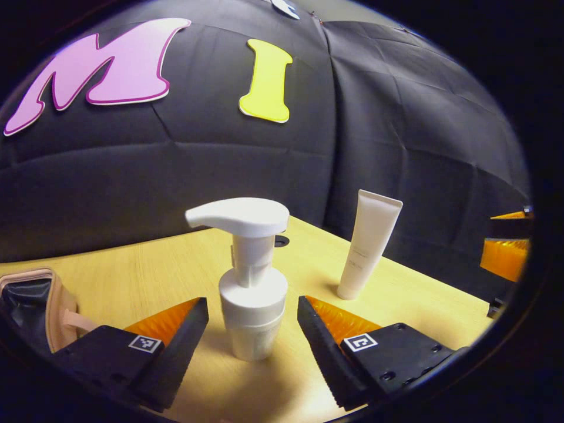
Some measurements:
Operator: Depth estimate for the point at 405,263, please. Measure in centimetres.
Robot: 65.2 centimetres
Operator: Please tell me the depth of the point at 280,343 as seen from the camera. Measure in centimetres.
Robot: 17.7 centimetres
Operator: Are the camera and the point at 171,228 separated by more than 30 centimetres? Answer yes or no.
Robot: Yes
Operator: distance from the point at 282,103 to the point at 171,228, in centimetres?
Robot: 45.5 centimetres
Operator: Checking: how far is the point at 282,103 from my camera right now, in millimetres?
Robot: 433 millimetres
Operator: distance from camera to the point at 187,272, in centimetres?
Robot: 28.4 centimetres
